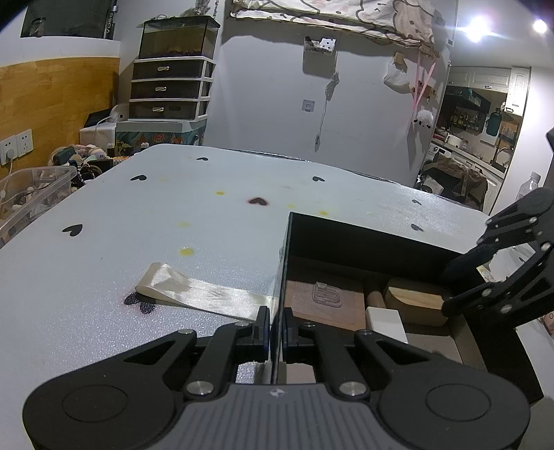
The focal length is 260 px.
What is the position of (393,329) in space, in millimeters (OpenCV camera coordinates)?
(93, 61, 183)

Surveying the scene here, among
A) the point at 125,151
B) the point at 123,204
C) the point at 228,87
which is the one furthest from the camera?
the point at 228,87

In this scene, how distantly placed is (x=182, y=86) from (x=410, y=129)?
41.94 inches

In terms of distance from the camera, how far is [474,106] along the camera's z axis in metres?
1.98

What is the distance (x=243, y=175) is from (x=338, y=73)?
89.4 cm

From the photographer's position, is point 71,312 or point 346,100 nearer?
point 71,312

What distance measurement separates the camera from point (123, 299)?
0.18 meters

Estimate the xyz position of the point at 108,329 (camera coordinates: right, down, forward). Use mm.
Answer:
(-125, 57, 157)

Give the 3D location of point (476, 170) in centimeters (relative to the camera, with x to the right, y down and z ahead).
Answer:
(184.5, -75.9, 176.2)

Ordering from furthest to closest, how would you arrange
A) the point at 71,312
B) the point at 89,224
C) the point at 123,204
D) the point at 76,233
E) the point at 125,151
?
the point at 125,151, the point at 123,204, the point at 89,224, the point at 76,233, the point at 71,312

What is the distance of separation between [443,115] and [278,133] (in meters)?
3.00

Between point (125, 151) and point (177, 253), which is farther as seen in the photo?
point (125, 151)

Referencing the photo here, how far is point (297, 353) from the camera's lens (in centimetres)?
8.9

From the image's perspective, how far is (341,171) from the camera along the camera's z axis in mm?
601

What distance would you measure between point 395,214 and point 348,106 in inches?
33.65

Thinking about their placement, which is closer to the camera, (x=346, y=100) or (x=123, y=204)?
(x=123, y=204)

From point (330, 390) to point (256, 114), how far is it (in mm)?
1239

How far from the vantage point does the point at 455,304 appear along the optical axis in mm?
179

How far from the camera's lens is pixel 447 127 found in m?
2.64

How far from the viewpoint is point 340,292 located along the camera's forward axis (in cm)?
21.8

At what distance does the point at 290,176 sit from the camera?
502 millimetres

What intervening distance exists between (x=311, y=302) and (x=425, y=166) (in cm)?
129.8

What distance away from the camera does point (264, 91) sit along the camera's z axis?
3.356 feet
